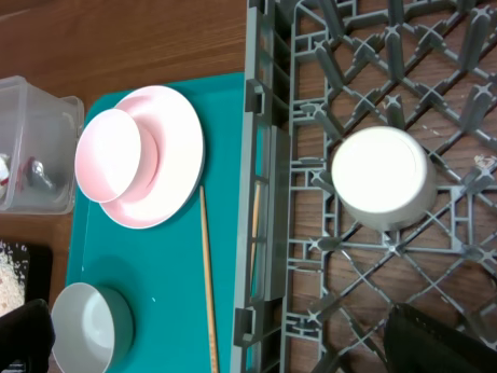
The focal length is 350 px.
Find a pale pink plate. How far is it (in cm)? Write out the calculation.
Pixel: (161, 111)
Opposite edges: (146, 228), (166, 87)
Apparent size = sqrt((166 - 146)^2 + (228 - 87)^2) = 142 px
Actual size: about 18.0 cm
Depth = focal length * actual size / apparent size = 350 * 18.0 / 142 = 44.4 cm
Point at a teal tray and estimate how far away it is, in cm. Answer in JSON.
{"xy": [145, 262], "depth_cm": 45.1}
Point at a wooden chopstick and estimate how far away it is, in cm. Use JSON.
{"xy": [204, 217], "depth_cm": 41.0}
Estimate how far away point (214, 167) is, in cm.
41.6
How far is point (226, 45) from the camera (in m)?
0.433
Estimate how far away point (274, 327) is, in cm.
32.8
